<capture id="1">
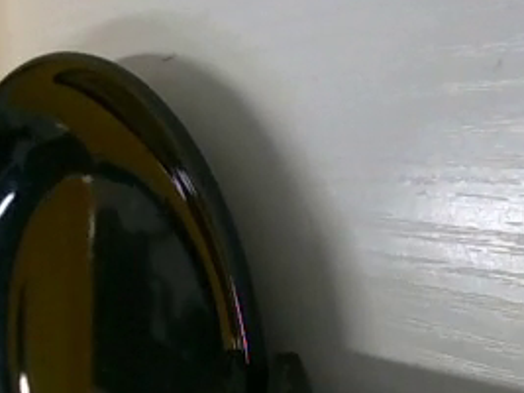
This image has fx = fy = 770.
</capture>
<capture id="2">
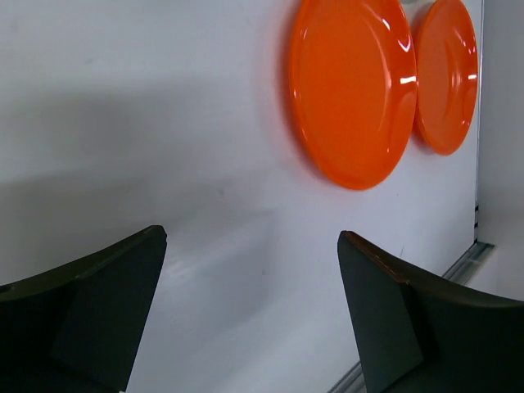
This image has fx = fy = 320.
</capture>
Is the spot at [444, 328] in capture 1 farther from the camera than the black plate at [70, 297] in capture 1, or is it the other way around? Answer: The black plate at [70, 297] in capture 1.
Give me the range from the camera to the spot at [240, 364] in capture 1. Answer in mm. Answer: About 130 mm.
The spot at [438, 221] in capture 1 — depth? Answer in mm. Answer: About 125 mm.
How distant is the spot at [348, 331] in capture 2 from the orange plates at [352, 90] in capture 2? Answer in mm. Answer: About 201 mm.
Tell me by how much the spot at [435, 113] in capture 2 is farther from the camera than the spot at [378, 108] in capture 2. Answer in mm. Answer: About 50 mm.
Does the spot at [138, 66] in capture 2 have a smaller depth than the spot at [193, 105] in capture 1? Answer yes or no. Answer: Yes.
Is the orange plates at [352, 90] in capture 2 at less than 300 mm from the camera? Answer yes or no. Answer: Yes.
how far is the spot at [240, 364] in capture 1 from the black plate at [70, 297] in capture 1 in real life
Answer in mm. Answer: About 87 mm.
